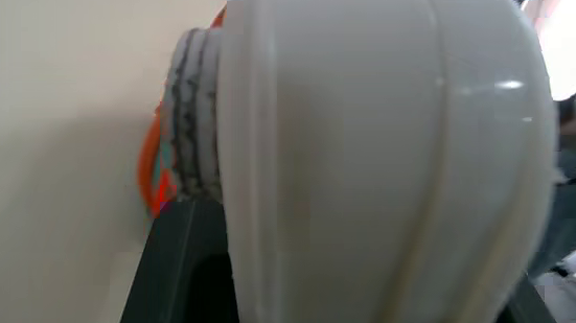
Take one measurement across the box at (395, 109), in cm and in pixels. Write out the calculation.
Physical size ≈ 5.3 cm
Endpoints: (217, 109), (553, 109)
Size in pixels = 553 - 217 = 336 px
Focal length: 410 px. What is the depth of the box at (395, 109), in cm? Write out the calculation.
Depth = focal length * physical size / size in pixels = 410 * 5.3 / 336 = 6.5 cm
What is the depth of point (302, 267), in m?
0.064
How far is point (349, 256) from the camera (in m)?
0.064
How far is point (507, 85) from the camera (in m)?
0.063
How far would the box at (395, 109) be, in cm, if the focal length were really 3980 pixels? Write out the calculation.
Depth = focal length * physical size / size in pixels = 3980 * 5.3 / 336 = 62.8 cm
